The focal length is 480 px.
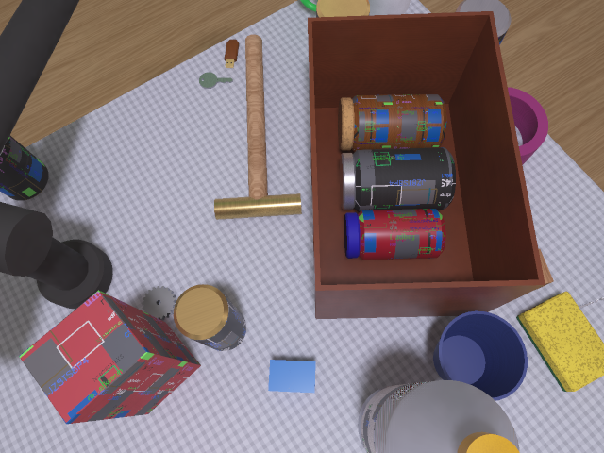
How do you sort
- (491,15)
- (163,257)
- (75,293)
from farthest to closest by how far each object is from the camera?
1. (163,257)
2. (75,293)
3. (491,15)

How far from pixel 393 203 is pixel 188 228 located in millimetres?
264

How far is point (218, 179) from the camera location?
646 millimetres

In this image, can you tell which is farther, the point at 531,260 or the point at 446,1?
the point at 446,1

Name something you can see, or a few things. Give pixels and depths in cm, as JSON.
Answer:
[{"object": "gear", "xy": [158, 297], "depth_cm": 58.5}, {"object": "hammer", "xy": [257, 152], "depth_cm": 62.9}, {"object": "key", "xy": [212, 80], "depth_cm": 69.5}, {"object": "block", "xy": [292, 376], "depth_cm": 51.7}]

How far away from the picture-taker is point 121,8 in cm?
174.4

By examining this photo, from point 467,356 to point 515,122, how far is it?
1.068 ft

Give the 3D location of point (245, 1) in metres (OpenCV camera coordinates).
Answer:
(-0.204, -0.819, 1.740)

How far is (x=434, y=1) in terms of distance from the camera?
1717mm

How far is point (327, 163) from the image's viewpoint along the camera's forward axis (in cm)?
64.6

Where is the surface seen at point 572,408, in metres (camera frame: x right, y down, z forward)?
(0.305, 0.205, 0.540)

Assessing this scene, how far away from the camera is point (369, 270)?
596 mm

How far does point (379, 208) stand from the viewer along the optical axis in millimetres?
579

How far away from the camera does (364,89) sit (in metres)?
0.636

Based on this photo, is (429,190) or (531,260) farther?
(429,190)

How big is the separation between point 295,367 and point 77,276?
0.271 m

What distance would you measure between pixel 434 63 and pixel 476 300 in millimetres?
295

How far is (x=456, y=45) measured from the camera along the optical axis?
55.9 cm
